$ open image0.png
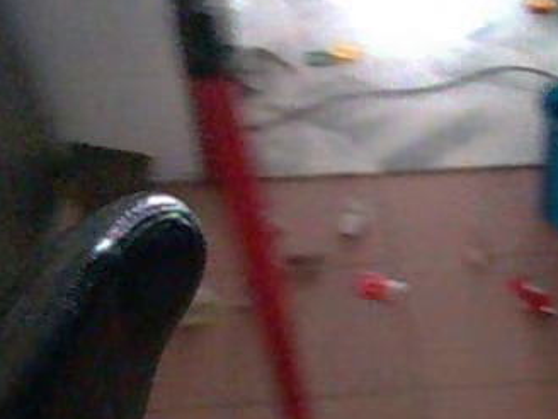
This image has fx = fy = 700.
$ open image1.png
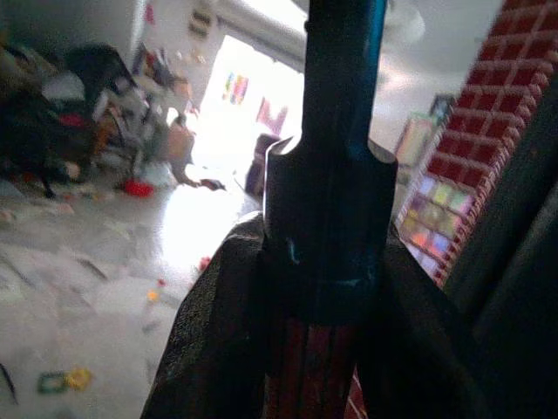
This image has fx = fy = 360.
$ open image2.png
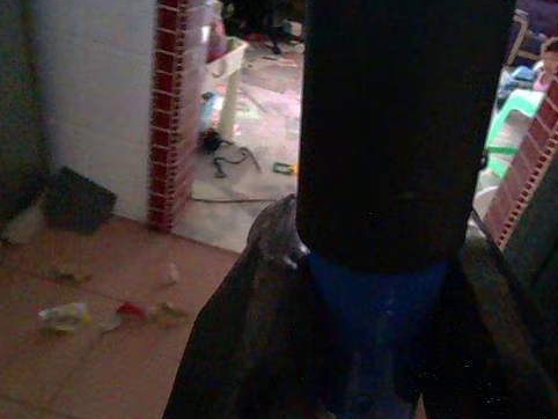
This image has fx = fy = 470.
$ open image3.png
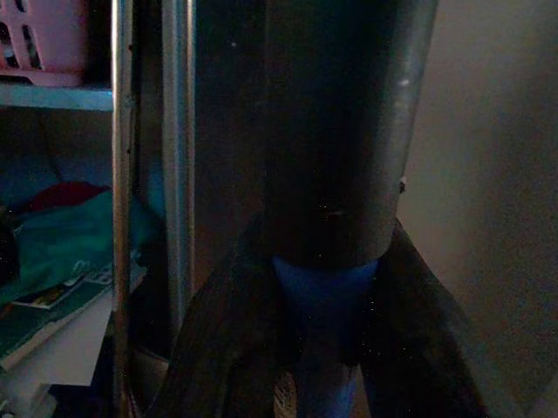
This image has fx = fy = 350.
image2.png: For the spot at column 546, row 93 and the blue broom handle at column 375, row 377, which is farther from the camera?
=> spot at column 546, row 93
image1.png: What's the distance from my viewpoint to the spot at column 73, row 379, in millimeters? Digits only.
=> 1103
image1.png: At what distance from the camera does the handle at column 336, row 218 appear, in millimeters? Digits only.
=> 60
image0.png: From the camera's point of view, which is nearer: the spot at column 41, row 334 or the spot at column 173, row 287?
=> spot at column 41, row 334
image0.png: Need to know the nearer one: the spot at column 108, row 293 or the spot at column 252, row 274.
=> spot at column 108, row 293
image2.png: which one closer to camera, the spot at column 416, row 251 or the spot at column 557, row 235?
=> spot at column 416, row 251
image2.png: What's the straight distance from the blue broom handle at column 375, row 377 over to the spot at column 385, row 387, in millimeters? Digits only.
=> 4
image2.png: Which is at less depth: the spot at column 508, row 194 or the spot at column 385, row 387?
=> spot at column 385, row 387
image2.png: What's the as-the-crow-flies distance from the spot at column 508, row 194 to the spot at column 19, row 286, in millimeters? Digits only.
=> 1203
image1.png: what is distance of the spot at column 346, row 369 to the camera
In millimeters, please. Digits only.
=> 70
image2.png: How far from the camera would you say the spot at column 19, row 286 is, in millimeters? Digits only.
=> 1112
